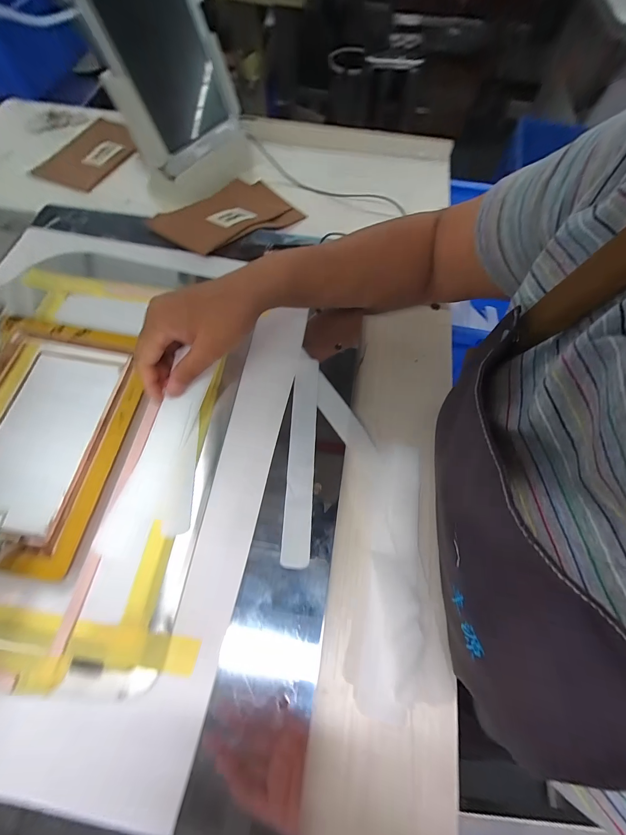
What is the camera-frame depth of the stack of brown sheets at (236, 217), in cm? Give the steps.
Edges: (150, 225), (305, 216)
Real span parallel to the image plane ≈ 22.0 cm
Apparent span = √((305 - 150)² + (225 - 216)²) = 155 px
Focal length ≈ 310 px
Depth = focal length · real span / apparent span = 310 · 22.0 / 155 = 44.0 cm
